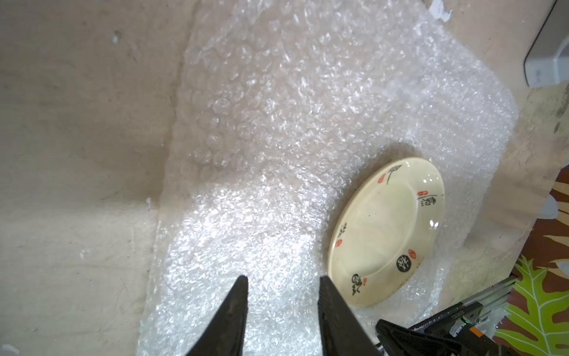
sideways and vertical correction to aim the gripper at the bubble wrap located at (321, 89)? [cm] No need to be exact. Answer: For the TCP to aim directly at the bubble wrap located at (321, 89), the required in-plane correction is 3 centimetres right and 8 centimetres up.
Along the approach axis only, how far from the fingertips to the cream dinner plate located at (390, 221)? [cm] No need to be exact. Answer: Along where the gripper points, the separation between its tips and the cream dinner plate located at (390, 221) is 11 centimetres.
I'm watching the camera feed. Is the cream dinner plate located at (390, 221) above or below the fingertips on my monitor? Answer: The cream dinner plate located at (390, 221) appears above the fingertips in the picture.
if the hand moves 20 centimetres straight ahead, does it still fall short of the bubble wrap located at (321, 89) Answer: No
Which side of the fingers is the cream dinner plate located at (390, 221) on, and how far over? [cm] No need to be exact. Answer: The side-to-side move that centers the gripper on the cream dinner plate located at (390, 221) is 12 centimetres right.
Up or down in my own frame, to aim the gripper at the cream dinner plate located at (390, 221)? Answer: In the gripper's own frame, pointing straight at the cream dinner plate located at (390, 221) requires the gripper to move down.
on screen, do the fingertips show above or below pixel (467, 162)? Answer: The fingertips appear below pixel (467, 162) in the shot.
